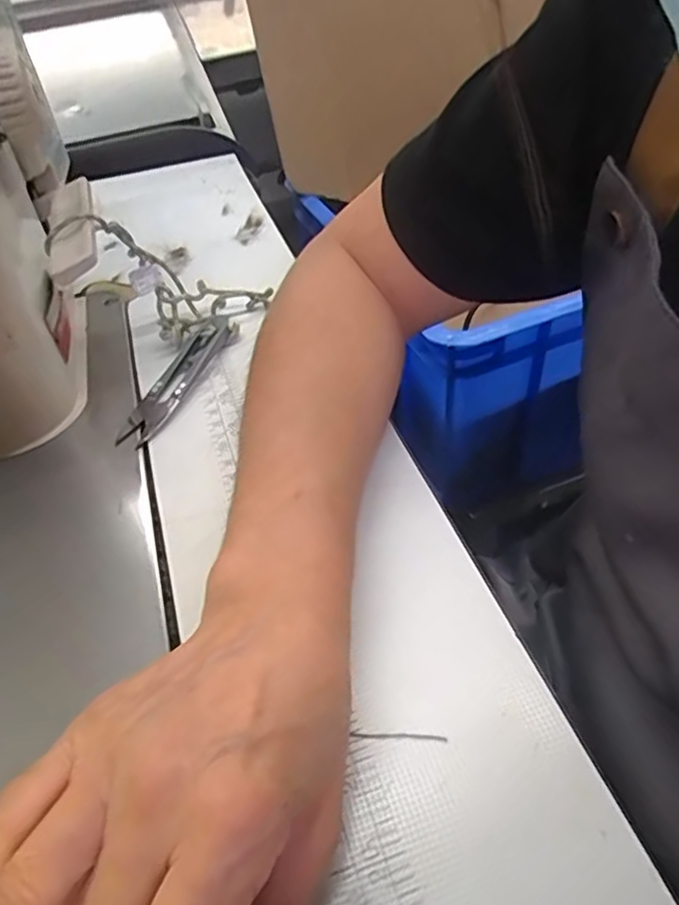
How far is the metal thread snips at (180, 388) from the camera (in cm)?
35.3
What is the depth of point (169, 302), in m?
0.350
